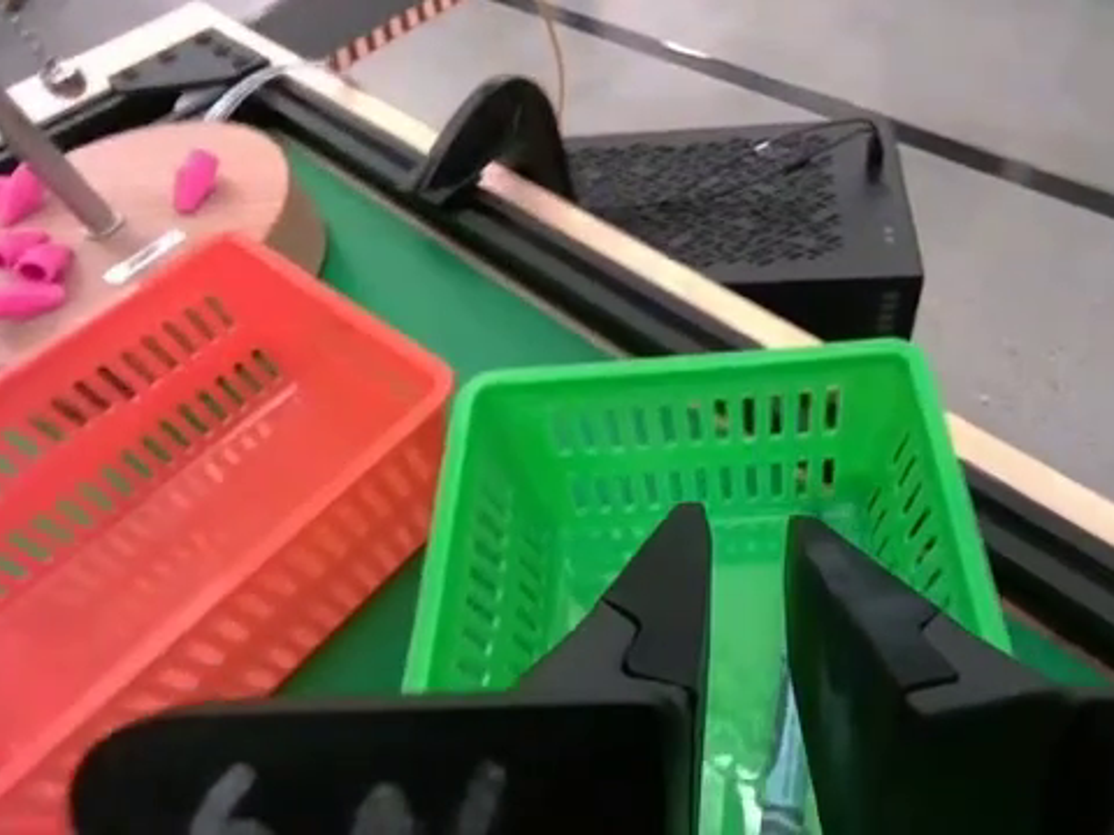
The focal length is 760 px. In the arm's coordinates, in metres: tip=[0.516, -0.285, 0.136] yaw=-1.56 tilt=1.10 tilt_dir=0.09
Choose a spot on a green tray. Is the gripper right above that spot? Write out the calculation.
Green tray: pixel (764, 432)
Where the gripper would land: (781, 763)
Offset right in the image ≈ 0.005 m (measured parallel to the ground, though from here the point appears left of the landing spot)
Offset up in the image ≈ 0.070 m
Image right, in the arm's axes = (cos(yaw), sin(yaw)) = (cos(-1.56), sin(-1.56)) = (0.011, -1.000)
Image up, in the arm's axes = (-sin(yaw), cos(yaw)) = (1.000, 0.011)
Move = offset right × image right + offset up × image up = 0.005 × (0.011, -1.000) + 0.070 × (1.000, 0.011) = (0.070, -0.004) m
New position = tip + move = (0.516, -0.285) + (0.070, -0.004) = (0.586, -0.289) m
Distance to move = √(0.070² + (-0.004)²) = 0.070 m
Lined up (within 0.02 m)? 0.070 ≥ 0.02, so no
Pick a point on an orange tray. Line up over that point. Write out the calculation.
Orange tray: pixel (182, 474)
Where the gripper would land: (781, 763)
Offset right in the image ≈ -0.184 m
Offset up in the image ≈ 0.091 m
Image right, in the arm's axes = (cos(yaw), sin(yaw)) = (cos(-1.56), sin(-1.56)) = (0.011, -1.000)
Image up, in the arm's axes = (-sin(yaw), cos(yaw)) = (1.000, 0.011)
Move = offset right × image right + offset up × image up = -0.184 × (0.011, -1.000) + 0.091 × (1.000, 0.011) = (0.089, 0.185) m
New position = tip + move = (0.516, -0.285) + (0.089, 0.185) = (0.605, -0.100) m
Distance to move = √(0.089² + 0.185²) = 0.205 m
Already lined up (within 0.02 m)? 0.205 ≥ 0.02, so no
